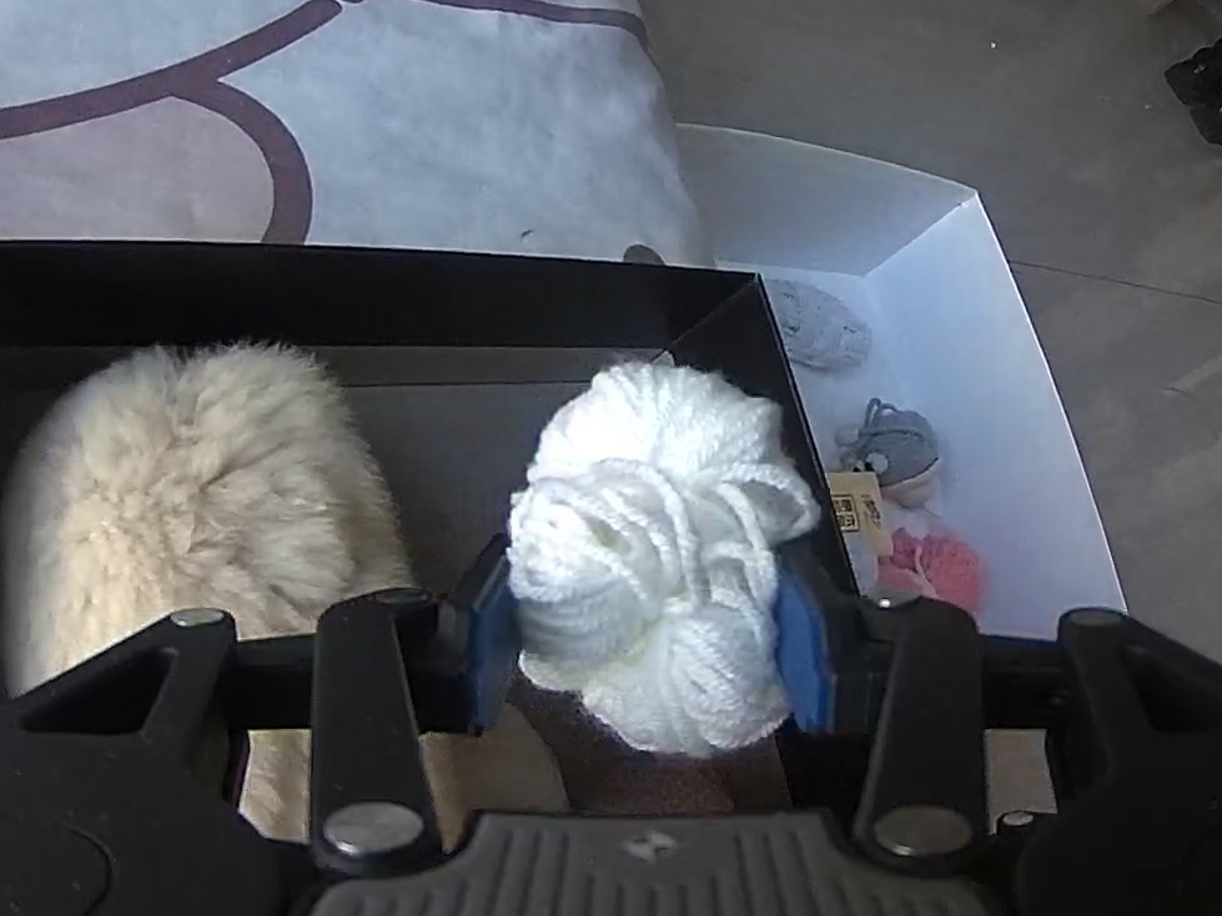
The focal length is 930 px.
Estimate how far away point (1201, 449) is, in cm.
91.4
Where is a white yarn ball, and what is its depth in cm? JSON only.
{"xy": [660, 491], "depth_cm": 13.8}
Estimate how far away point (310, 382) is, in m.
0.176
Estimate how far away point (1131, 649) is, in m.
0.085
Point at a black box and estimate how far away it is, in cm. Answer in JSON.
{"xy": [452, 356], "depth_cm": 24.1}
